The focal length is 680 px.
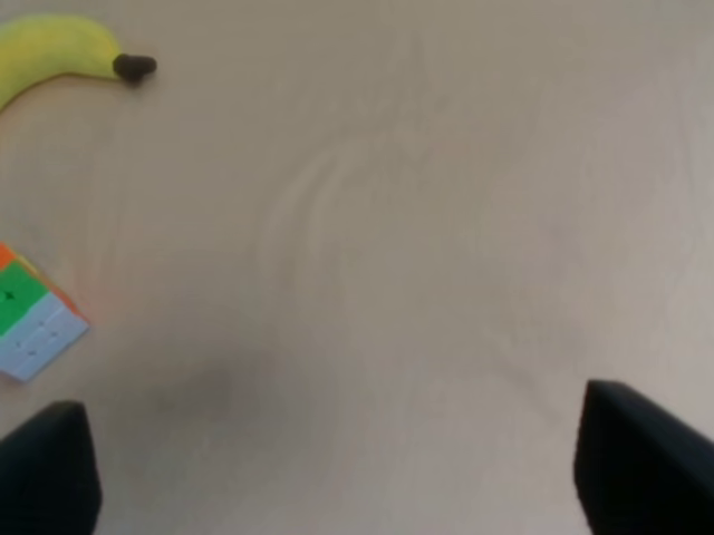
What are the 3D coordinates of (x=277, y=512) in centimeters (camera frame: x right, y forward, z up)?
(-5.0, 40.4, -13.5)

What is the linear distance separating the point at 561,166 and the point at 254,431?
0.914 ft

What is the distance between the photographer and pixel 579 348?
432 mm

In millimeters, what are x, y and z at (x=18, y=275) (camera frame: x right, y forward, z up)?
(-210, 422, 3)

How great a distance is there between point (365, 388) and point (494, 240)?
0.14 meters

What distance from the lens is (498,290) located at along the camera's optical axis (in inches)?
17.80

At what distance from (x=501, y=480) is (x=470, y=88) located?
289mm

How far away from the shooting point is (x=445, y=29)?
54.7 centimetres

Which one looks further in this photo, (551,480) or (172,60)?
(172,60)

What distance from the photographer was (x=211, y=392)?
0.44 m

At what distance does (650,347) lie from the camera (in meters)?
0.43

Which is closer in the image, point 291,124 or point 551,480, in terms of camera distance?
point 551,480

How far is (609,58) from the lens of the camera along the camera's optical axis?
0.52 m

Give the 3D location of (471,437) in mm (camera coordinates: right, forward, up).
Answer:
(65, 414, -94)

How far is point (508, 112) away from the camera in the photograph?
51.0 cm

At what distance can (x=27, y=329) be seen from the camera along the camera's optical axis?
0.42 m

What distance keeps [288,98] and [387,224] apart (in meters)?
0.14

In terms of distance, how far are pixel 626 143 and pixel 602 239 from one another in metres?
0.08

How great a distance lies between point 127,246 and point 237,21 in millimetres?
215

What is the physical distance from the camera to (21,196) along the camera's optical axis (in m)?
0.51
